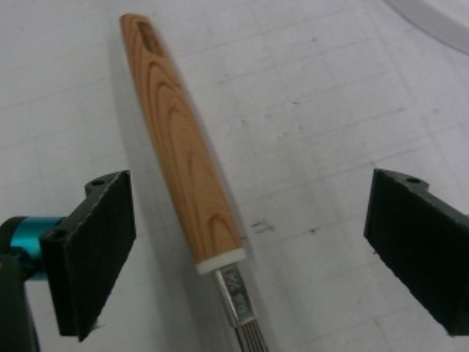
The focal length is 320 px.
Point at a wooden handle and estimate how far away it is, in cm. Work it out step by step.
Pixel: (185, 160)
Endpoints: (154, 148), (199, 131)
Apparent size = √((199 - 154)² + (148 - 131)²) = 48 px
Real size ≈ 1.9 cm
Distance = focal length × real size / apparent size = 320 × 1.9 / 48 = 12.7 cm
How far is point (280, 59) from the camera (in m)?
0.15
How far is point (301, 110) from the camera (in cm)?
14.6
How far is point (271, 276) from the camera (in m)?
0.13
